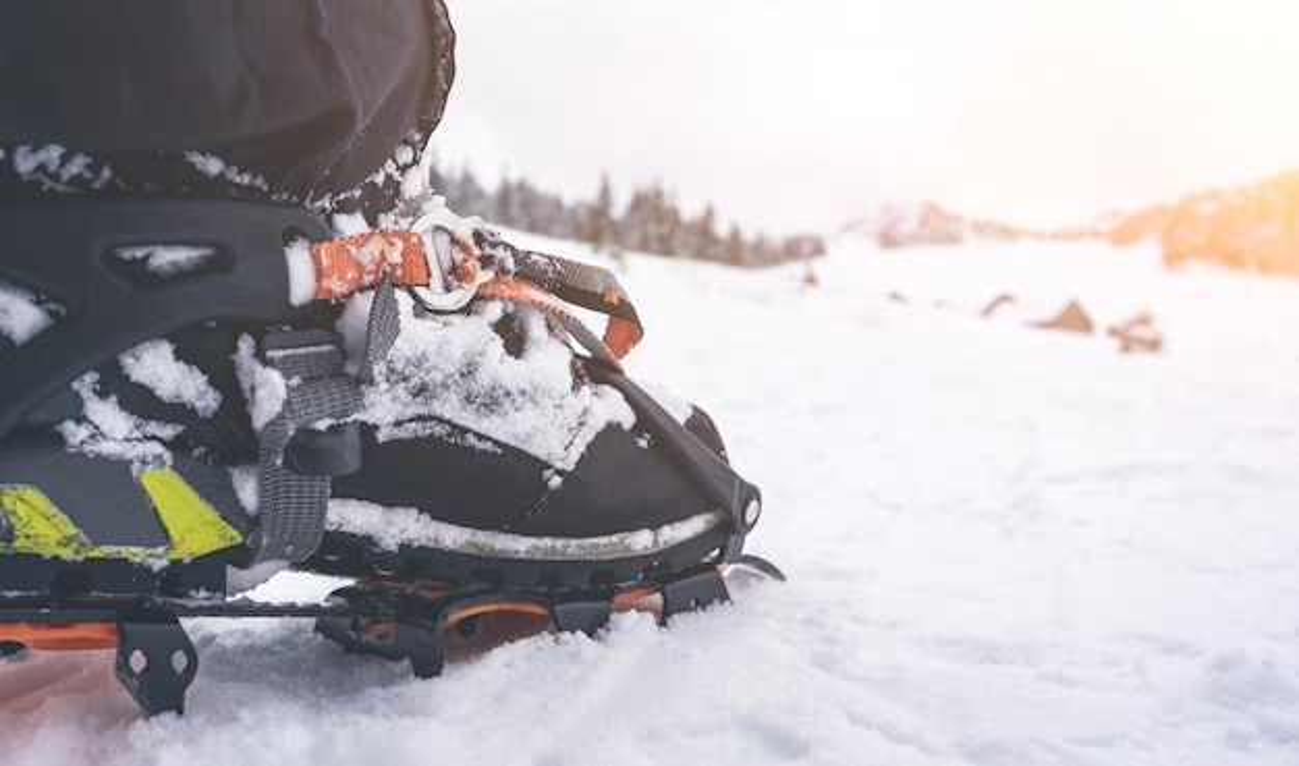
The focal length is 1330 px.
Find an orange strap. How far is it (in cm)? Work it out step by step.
Location: (465, 272)
Edge pixels: (312, 248), (636, 318)
Span in pixels = √((636 − 312)² + (318 − 248)²) = 331 px
True span ≈ 11.3 cm
Depth = focal length × true span ÷ span in pixels = 1330 × 11.3 ÷ 331 = 45.4 cm
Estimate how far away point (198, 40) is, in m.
0.391
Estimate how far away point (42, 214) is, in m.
0.388
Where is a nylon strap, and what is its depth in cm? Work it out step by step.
Location: (308, 412)
Edge pixels: (266, 559), (380, 277)
Span in pixels = √((380 − 266)² + (559 − 277)²) = 304 px
True span ≈ 9.7 cm
Depth = focal length × true span ÷ span in pixels = 1330 × 9.7 ÷ 304 = 42.4 cm
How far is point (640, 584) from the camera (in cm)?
51.0
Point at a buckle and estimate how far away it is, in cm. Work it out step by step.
Location: (447, 266)
Edge pixels: (436, 214), (457, 310)
Span in pixels = √((457 − 436)² + (310 − 214)²) = 98 px
True span ≈ 3.3 cm
Depth = focal length × true span ÷ span in pixels = 1330 × 3.3 ÷ 98 = 44.8 cm
